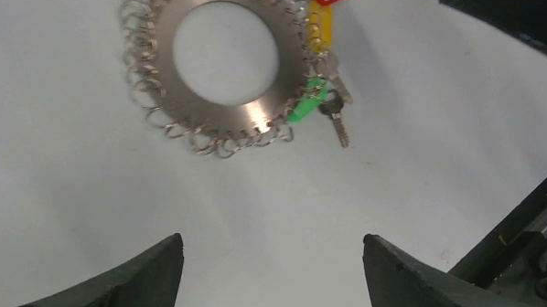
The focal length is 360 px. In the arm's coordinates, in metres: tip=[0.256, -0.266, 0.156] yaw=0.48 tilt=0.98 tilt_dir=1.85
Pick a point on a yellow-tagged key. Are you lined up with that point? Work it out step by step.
Yellow-tagged key: pixel (320, 15)
Spot straight below the gripper: (222, 234)
Error right in the picture ≈ 0.083 m
Error up in the picture ≈ 0.191 m
Picture right, in the arm's axes = (cos(yaw), sin(yaw)) = (cos(0.48), sin(0.48)) = (0.887, 0.462)
Picture up, in the arm's axes = (-sin(yaw), cos(yaw)) = (-0.462, 0.887)
Move = error right × picture right + error up × picture up = 0.083 × (0.887, 0.462) + 0.191 × (-0.462, 0.887) = (-0.015, 0.208) m
Target = tip + move = (0.256, -0.266) + (-0.015, 0.208) = (0.241, -0.058) m
Distance to move = √((-0.015)² + 0.208²) = 0.209 m
Lined up (within 0.02 m)? 0.209 ≥ 0.02, so no
